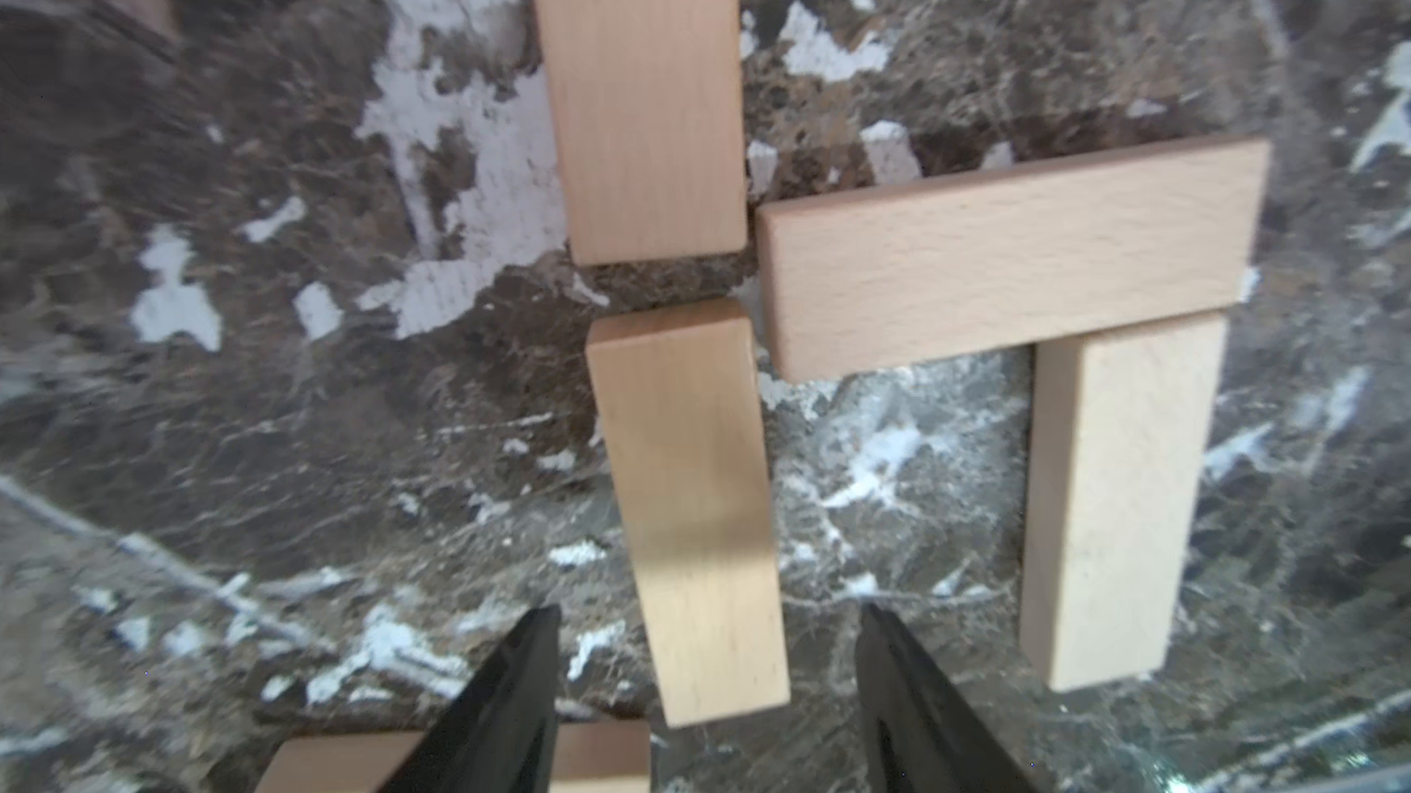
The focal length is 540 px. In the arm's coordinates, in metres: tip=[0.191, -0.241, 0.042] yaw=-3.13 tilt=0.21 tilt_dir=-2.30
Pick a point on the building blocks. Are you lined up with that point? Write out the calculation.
Building blocks: pixel (1001, 260)
Going straight down, the gripper lands at: (699, 576)
Offset right in the image ~ 0.053 m
Offset up in the image ~ 0.058 m
Image right, in the arm's axes = (cos(yaw), sin(yaw)) = (cos(-3.13), sin(-3.13)) = (-1.000, -0.012)
Image up, in the arm's axes = (-sin(yaw), cos(yaw)) = (0.012, -1.000)
Move = offset right * image right + offset up * image up = 0.053 * (-1.000, -0.012) + 0.058 * (0.012, -1.000) = (-0.052, -0.059) m
Goal = tip + move = (0.191, -0.241) + (-0.052, -0.059) = (0.139, -0.300) m
Distance to move = sqrt((-0.052)**2 + (-0.059)**2) = 0.079 m
Lined up (within 0.02 m)? 0.079 >= 0.02, so no
